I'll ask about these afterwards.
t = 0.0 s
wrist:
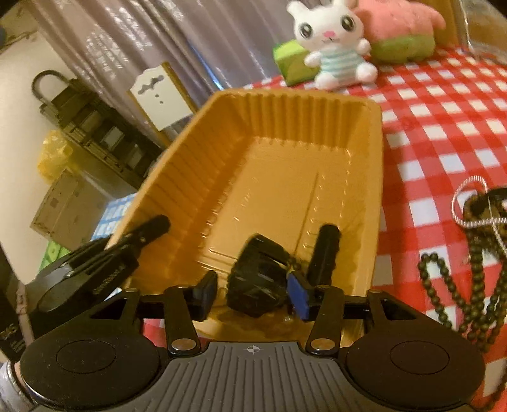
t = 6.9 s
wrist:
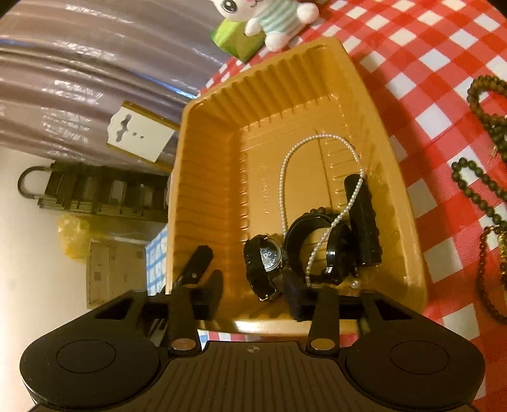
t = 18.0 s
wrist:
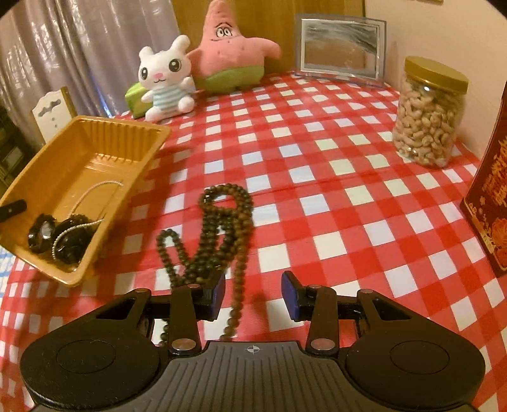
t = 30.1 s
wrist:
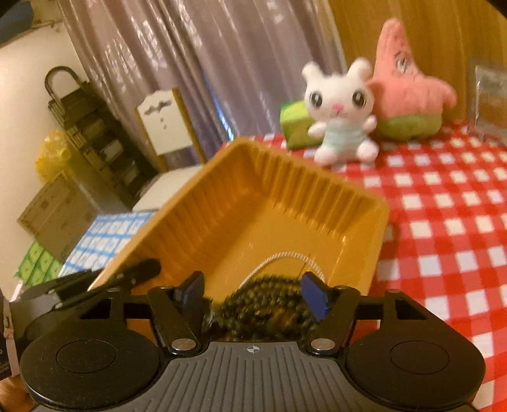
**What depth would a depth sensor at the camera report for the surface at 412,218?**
27.1 centimeters.

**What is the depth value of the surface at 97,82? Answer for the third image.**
112.5 centimeters.

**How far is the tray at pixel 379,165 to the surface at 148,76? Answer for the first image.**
144.3 centimeters.

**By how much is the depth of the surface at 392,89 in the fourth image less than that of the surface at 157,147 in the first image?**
170.8 centimeters.

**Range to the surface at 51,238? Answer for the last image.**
100.8 centimeters.

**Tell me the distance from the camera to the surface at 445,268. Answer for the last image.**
20.4 centimeters.

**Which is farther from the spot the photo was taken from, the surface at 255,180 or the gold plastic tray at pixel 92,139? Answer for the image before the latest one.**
The gold plastic tray at pixel 92,139.

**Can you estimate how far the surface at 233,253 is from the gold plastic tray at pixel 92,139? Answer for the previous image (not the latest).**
34.7 centimeters.

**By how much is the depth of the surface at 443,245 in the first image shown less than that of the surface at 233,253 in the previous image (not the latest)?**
7.1 centimeters.

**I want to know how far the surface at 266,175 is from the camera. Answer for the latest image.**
30.6 centimeters.

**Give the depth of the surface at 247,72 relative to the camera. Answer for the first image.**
128.9 centimeters.

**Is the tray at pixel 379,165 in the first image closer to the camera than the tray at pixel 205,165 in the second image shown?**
Yes.

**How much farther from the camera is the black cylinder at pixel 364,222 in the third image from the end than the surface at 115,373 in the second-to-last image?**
12.9 centimeters.

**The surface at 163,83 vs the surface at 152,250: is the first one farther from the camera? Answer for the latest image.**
Yes.

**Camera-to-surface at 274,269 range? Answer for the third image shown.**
21.2 centimeters.

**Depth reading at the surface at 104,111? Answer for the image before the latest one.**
128.4 centimeters.

